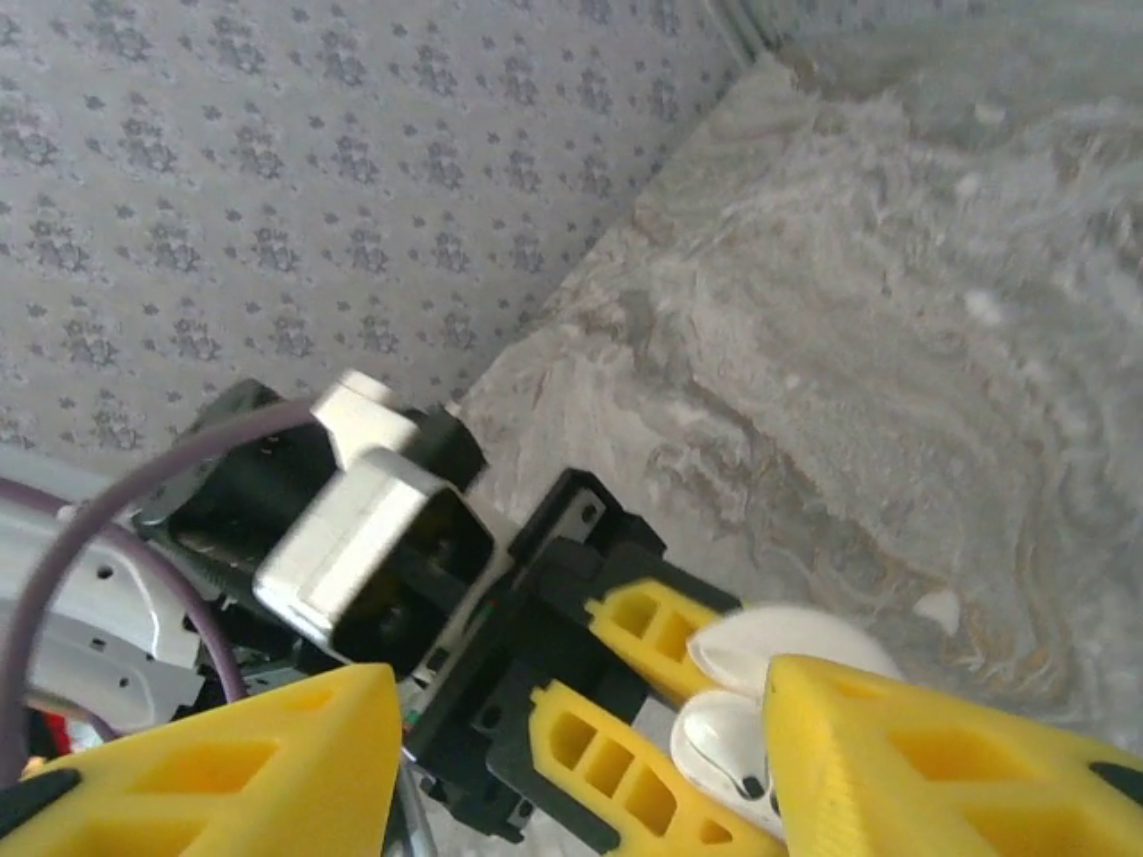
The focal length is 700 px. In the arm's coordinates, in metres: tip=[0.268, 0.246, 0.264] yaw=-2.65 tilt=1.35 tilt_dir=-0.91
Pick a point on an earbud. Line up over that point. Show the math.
Earbud: at (724, 736)
Going straight down, the gripper lands: below the picture
Offset right in the picture ≈ -0.009 m
Offset up in the picture ≈ 0.017 m
Picture right, in the arm's axes = (cos(yaw), sin(yaw)) = (cos(-2.65), sin(-2.65)) = (-0.882, -0.472)
Picture up, in the arm's axes = (-sin(yaw), cos(yaw)) = (0.472, -0.882)
Move = offset right * picture right + offset up * picture up = -0.009 * (-0.882, -0.472) + 0.017 * (0.472, -0.882) = (0.016, -0.011) m
Goal = tip + move = (0.268, 0.246) + (0.016, -0.011) = (0.284, 0.235) m
Length of the move = sqrt(0.016^2 + (-0.011)^2) = 0.019 m
Lined up to begin with (within 0.02 m)? 0.019 < 0.02, so yes
